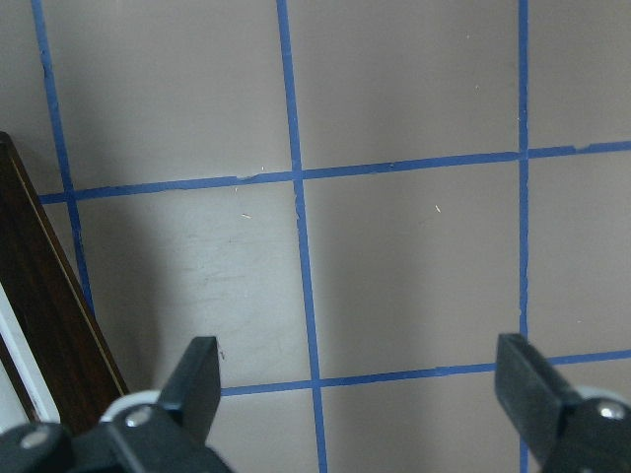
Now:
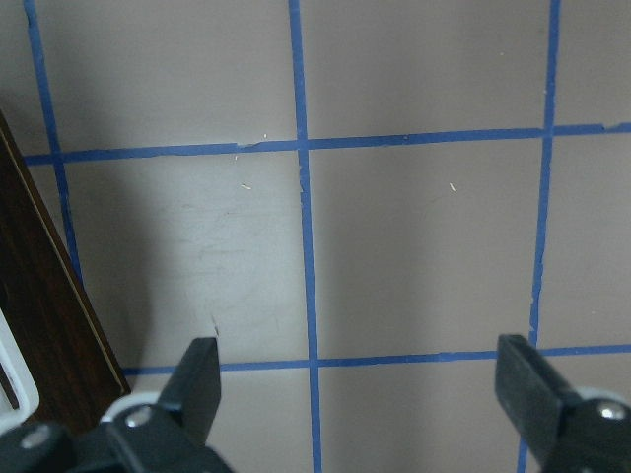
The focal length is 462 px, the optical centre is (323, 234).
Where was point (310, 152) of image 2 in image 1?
[304, 181]
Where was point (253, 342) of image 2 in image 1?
[257, 364]
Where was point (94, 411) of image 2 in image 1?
hidden
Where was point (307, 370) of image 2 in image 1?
[309, 390]
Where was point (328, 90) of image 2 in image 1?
[319, 124]
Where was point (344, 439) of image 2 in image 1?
[348, 457]
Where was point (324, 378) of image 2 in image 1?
[327, 398]
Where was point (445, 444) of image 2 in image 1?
[447, 459]
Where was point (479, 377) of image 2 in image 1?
[475, 391]
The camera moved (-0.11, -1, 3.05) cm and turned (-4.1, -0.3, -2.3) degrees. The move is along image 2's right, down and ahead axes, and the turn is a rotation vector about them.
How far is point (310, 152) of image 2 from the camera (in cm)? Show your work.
In image 1: (304, 181)
Lens distortion: small
Without the rotation = (304, 181) rotated by (4.1, 0.3, 2.3) degrees = (309, 147)
Disparity in y = 147 − 152 = -5 px, too small to triangulate
Depth by eye ≈ 44.6 cm
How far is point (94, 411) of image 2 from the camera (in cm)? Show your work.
In image 1: hidden, so can't triangulate
Depth by eye ≈ 43.2 cm
